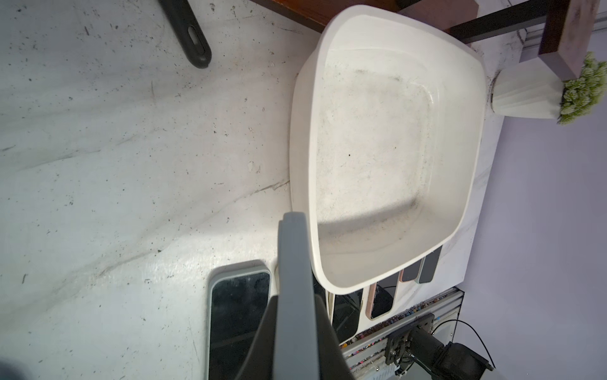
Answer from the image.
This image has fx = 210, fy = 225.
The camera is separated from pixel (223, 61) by 21 cm.
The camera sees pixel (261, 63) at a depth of 23 cm.
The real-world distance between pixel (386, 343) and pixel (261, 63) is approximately 58 cm.
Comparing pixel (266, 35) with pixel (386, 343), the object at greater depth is pixel (386, 343).
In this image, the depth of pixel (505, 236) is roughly 64 cm.
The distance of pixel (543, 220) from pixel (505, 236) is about 9 cm.
